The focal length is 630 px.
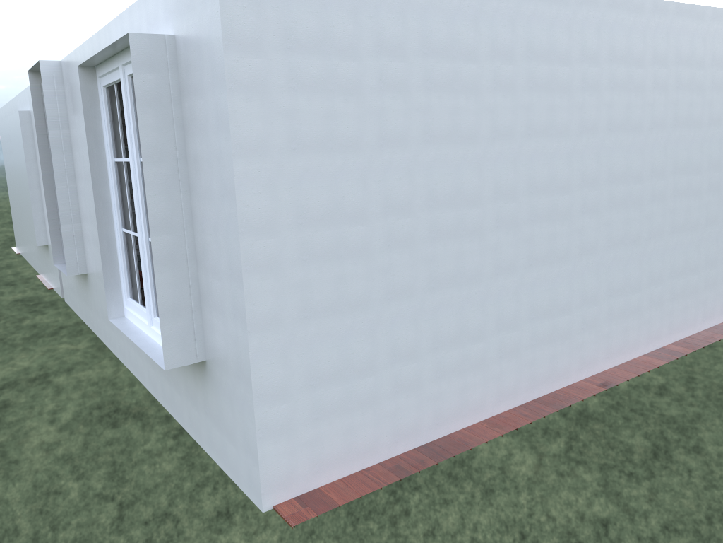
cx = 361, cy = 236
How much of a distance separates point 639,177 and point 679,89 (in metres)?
0.92

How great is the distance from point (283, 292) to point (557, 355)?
247 centimetres

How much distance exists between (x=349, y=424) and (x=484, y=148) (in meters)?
1.98

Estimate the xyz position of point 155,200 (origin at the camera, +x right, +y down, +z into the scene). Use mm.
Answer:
(-1211, -212, 3679)

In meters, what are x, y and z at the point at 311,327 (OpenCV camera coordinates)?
(-0.28, 0.52, 3.55)

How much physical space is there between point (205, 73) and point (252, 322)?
4.42ft

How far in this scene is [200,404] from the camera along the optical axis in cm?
417

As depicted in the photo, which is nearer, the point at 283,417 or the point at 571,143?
the point at 283,417

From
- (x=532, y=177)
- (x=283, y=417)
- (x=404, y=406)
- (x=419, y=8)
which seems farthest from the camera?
(x=532, y=177)

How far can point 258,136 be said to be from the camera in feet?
10.7

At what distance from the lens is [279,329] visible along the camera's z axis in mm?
3433

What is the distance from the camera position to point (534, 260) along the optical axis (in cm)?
457

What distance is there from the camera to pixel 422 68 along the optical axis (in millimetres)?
3813

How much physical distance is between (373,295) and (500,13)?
2051 millimetres

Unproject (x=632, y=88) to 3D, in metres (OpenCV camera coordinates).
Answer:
(2.19, -1.19, 5.04)

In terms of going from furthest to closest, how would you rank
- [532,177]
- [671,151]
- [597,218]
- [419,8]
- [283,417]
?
1. [671,151]
2. [597,218]
3. [532,177]
4. [419,8]
5. [283,417]

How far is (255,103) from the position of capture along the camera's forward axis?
3225mm

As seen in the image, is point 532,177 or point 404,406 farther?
point 532,177

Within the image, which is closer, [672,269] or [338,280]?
[338,280]

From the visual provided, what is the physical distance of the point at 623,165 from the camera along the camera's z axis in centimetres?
506

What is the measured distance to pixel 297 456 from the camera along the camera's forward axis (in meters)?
3.58

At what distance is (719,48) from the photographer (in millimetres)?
5712

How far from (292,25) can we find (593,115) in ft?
8.57
